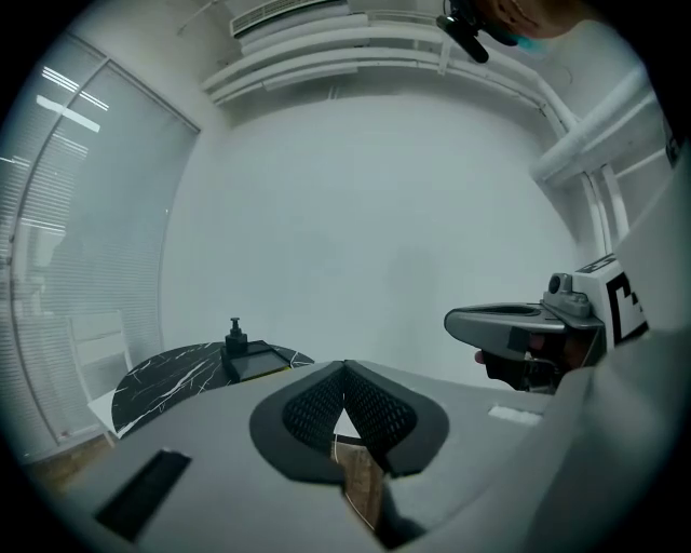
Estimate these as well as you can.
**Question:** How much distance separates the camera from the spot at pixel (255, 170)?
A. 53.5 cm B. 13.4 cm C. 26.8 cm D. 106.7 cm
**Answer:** D. 106.7 cm

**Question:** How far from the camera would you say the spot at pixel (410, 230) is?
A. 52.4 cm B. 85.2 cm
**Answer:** B. 85.2 cm

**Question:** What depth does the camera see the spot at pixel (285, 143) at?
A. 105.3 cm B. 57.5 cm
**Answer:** A. 105.3 cm

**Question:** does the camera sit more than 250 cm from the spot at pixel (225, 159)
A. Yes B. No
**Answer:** B. No

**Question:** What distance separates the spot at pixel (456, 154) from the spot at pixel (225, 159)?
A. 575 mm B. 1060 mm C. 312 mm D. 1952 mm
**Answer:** D. 1952 mm

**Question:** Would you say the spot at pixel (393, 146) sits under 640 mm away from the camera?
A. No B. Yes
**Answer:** A. No

